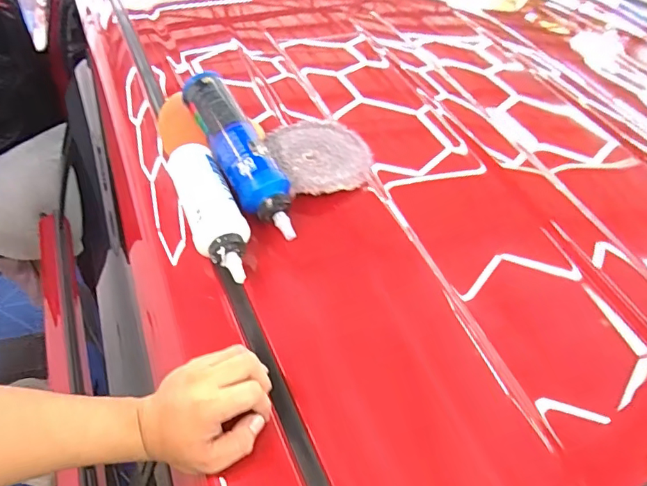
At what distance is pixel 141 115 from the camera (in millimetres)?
2404

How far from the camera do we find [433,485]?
17.45 inches

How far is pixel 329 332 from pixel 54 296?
188.5 centimetres

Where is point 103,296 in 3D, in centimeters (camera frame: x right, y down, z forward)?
(-103.1, 25.1, 217.0)

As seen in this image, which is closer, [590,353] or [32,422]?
[32,422]

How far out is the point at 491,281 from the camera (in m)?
2.422

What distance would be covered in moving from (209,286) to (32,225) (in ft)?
2.994

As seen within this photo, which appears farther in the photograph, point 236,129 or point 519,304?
point 519,304

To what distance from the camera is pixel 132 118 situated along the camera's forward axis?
240.0 cm

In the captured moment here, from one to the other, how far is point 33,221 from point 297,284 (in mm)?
1591

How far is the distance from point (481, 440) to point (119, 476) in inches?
23.86

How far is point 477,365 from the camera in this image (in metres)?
0.571

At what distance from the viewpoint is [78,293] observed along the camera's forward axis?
210.4cm

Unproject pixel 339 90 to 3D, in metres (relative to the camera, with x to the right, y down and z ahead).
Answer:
(0.072, -0.799, 2.662)

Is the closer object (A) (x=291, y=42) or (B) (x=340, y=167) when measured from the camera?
(B) (x=340, y=167)

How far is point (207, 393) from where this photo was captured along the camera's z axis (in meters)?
0.396

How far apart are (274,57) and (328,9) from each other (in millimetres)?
836

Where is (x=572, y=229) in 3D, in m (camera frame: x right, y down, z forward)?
(1.077, -0.052, 2.311)

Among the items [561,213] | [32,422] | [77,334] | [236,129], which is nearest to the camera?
[32,422]

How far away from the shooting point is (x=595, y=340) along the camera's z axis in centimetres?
219.9

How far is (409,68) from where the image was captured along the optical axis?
2633 millimetres

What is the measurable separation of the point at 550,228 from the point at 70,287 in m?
2.140

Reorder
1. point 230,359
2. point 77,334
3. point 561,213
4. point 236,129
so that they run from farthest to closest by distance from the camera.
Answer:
point 561,213
point 77,334
point 236,129
point 230,359
